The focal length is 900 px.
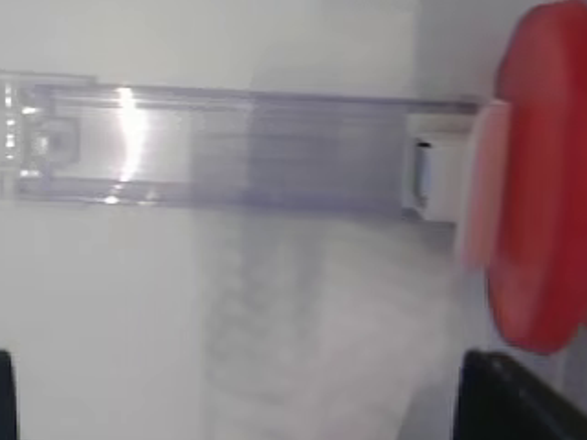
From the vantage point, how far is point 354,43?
9.94 inches

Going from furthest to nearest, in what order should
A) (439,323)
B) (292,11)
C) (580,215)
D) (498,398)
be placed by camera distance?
(439,323)
(292,11)
(580,215)
(498,398)

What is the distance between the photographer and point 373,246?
26.6 cm

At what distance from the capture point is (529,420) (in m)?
0.098

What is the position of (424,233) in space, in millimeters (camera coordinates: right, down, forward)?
(38, 4, 266)

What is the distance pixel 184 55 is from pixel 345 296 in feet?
0.279

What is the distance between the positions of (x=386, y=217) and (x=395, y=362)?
4.4cm

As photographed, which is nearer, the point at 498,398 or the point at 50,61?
the point at 498,398

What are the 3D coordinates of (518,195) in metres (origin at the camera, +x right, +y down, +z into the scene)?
(0.050, -0.006, 0.205)

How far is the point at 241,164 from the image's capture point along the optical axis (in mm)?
261

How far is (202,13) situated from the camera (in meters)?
0.252

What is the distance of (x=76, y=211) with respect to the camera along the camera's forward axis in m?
0.265

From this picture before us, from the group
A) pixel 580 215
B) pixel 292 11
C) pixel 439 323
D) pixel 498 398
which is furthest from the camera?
pixel 439 323

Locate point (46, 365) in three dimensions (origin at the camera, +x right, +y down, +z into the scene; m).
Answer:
(-0.076, 0.045, 0.276)

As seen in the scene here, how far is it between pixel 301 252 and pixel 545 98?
0.095 metres

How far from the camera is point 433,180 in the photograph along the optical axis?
22.4 cm

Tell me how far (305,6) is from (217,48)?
2.8 centimetres

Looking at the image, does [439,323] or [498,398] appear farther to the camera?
[439,323]

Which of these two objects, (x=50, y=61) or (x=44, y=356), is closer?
(x=50, y=61)

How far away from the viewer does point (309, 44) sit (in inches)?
9.96

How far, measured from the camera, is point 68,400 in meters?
0.279

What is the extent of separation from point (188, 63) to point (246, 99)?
20 millimetres

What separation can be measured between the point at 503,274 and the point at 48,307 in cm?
13.7
